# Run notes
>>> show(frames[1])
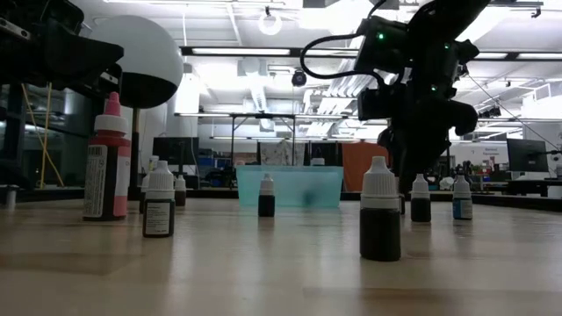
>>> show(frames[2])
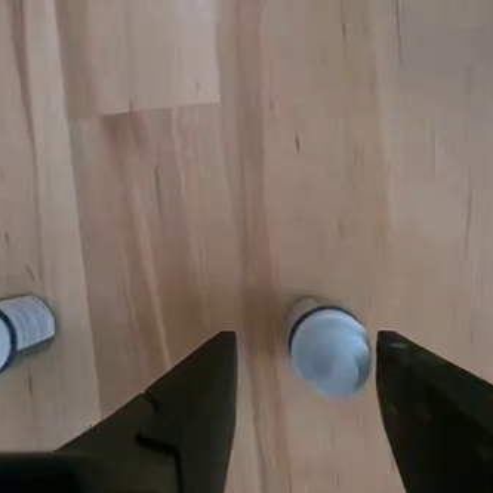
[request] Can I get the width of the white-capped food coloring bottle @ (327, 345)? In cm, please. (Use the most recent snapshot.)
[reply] 1.8 centimetres.
